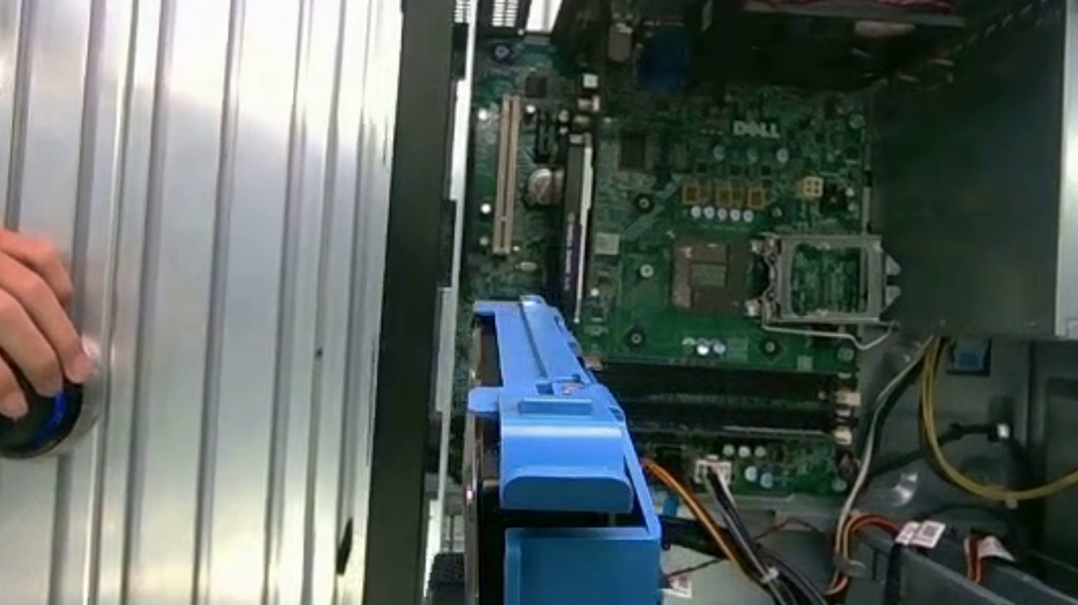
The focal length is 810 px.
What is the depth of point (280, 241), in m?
0.463
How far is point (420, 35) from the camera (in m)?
0.290
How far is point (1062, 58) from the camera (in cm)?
31.5
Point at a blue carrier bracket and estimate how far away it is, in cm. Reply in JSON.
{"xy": [565, 443], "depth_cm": 10.8}
